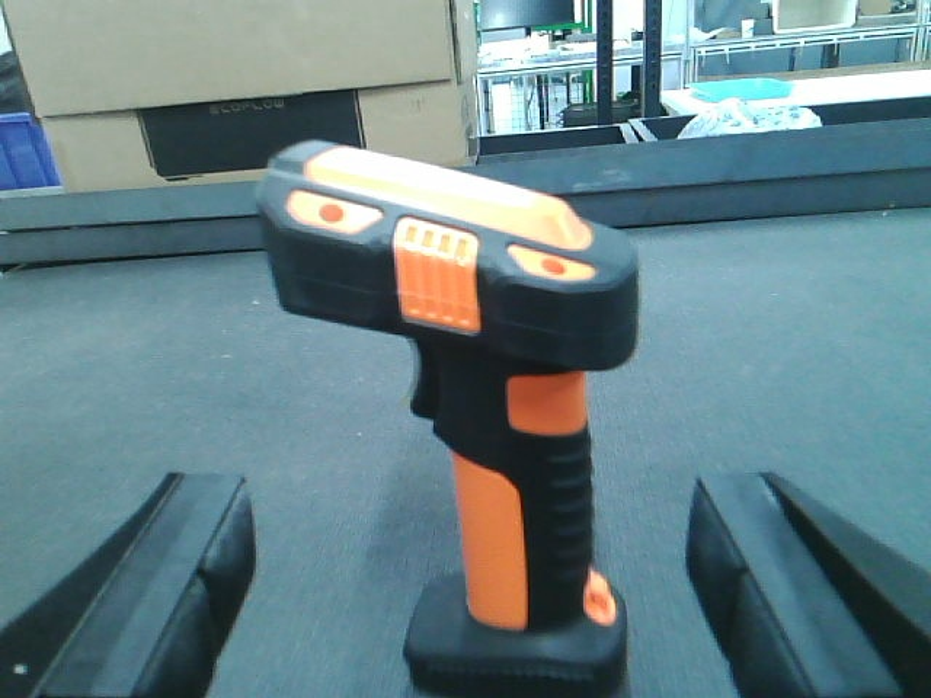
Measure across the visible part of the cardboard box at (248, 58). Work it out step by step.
Actual size ≈ 47.1 cm
Opposite edges: (21, 58), (454, 58)
Size in pixels = 454 - 21 = 433 px
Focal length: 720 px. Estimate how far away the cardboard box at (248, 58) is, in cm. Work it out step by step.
Depth = focal length * actual size / size in pixels = 720 * 47.1 / 433 = 78.3 cm
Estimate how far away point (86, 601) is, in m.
0.085
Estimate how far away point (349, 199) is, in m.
0.190
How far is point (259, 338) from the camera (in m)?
0.578
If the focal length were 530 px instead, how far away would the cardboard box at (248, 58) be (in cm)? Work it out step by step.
Depth = focal length * actual size / size in pixels = 530 * 47.1 / 433 = 57.7 cm
